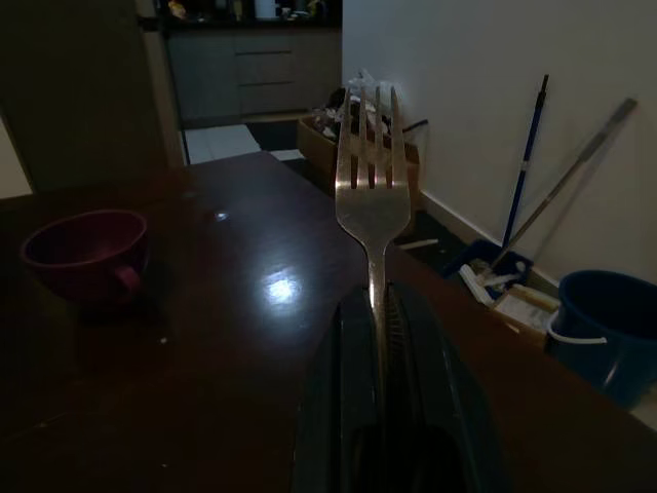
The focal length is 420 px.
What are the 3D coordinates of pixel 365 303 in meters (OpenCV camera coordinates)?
(0.008, 0.014, 0.095)

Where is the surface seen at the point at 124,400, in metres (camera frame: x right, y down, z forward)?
(-0.160, 0.121, 0.321)

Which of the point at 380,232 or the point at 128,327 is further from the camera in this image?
the point at 128,327

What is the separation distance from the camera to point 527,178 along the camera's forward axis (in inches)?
49.22

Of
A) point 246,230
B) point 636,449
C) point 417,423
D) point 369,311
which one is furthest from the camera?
point 246,230

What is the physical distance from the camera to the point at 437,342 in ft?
0.267

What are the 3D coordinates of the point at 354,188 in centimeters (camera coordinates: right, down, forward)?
(0.8, -1.8, 13.2)

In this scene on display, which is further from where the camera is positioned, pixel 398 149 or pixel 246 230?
pixel 246 230

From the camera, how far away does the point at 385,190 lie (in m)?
0.131

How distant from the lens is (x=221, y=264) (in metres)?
0.468

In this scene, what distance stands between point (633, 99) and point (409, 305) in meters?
1.134

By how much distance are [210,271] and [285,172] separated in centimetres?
29.9

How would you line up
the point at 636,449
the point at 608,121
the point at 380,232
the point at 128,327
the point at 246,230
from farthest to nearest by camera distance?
the point at 608,121, the point at 246,230, the point at 128,327, the point at 636,449, the point at 380,232

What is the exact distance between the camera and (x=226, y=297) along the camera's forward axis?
0.420 metres

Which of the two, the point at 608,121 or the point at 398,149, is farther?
the point at 608,121

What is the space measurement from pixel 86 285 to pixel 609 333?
37.62 inches

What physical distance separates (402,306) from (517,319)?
109.7cm

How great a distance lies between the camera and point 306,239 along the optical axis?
0.506 metres

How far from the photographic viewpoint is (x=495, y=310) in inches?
43.47

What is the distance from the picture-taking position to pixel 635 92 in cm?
93.3

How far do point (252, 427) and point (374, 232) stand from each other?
226mm

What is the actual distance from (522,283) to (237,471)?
47.50 inches

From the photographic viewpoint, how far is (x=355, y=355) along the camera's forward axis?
0.254ft
